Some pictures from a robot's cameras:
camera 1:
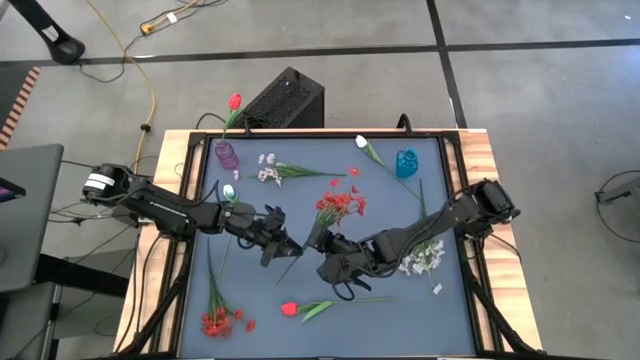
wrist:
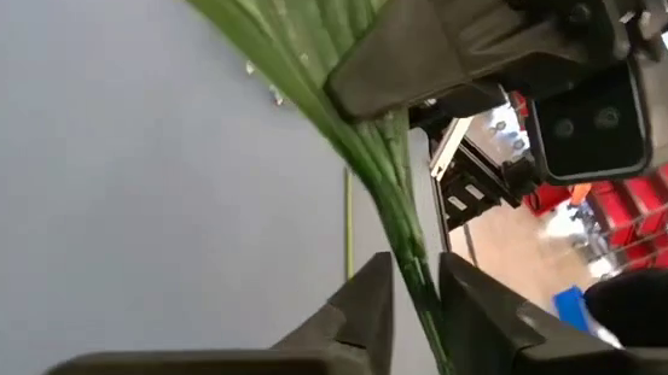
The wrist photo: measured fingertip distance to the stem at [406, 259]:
0.01m
